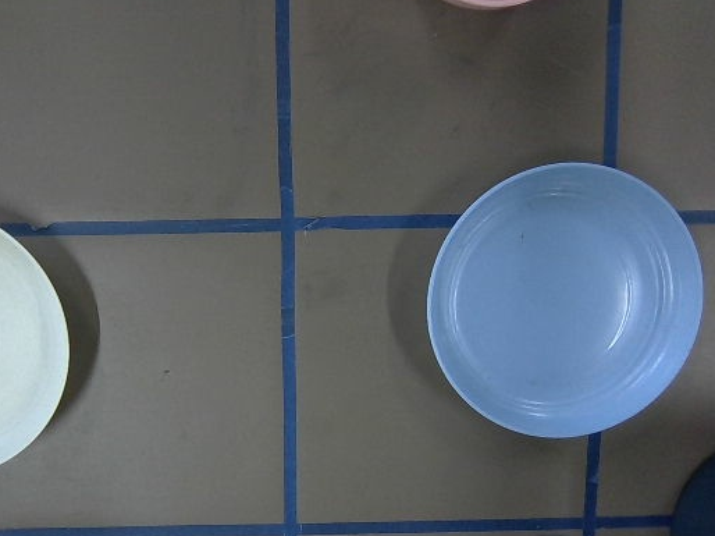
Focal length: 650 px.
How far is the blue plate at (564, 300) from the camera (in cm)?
47.4
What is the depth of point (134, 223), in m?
0.484
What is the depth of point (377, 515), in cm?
51.5
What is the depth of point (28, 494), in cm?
51.2
